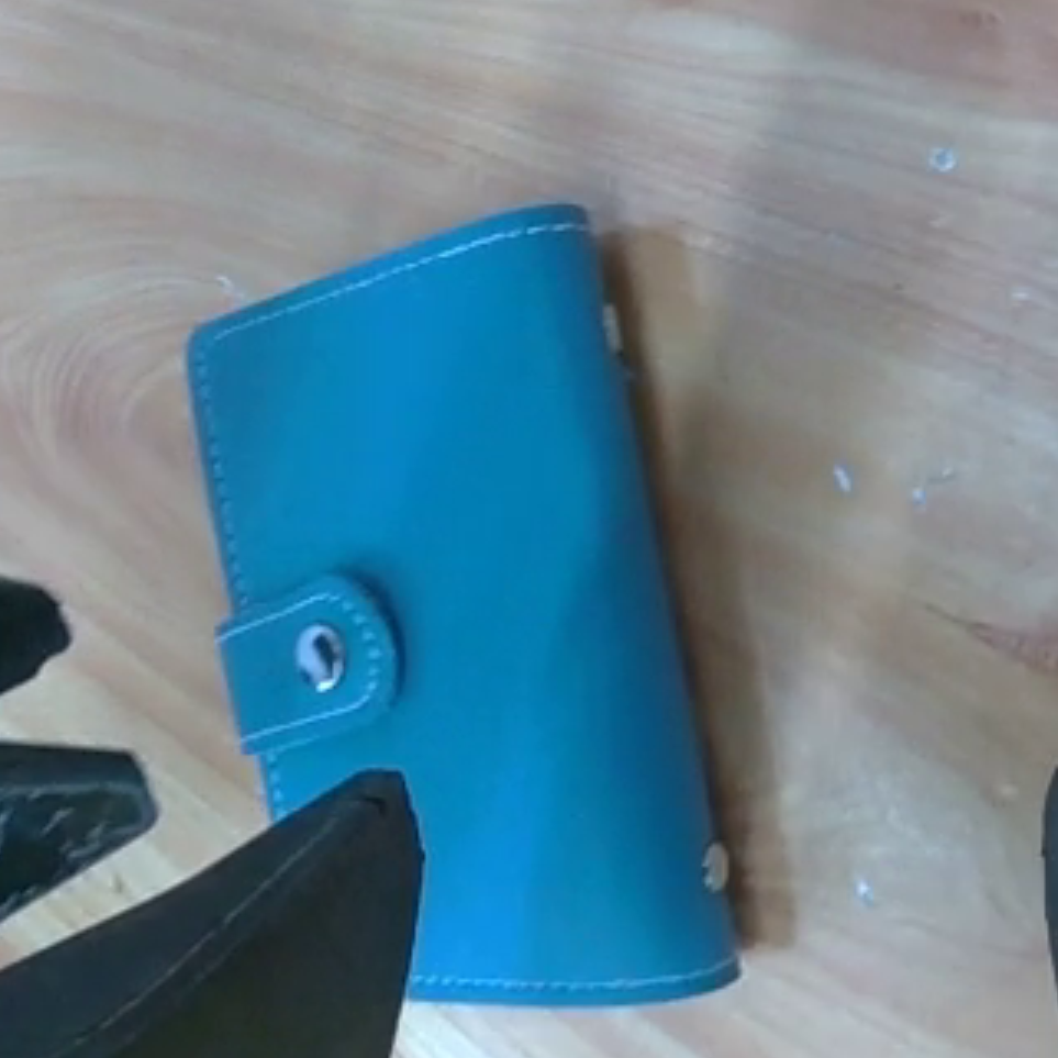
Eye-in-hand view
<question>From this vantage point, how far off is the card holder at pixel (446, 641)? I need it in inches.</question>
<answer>7.7 in</answer>
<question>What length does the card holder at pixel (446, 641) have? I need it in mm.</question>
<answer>105 mm</answer>
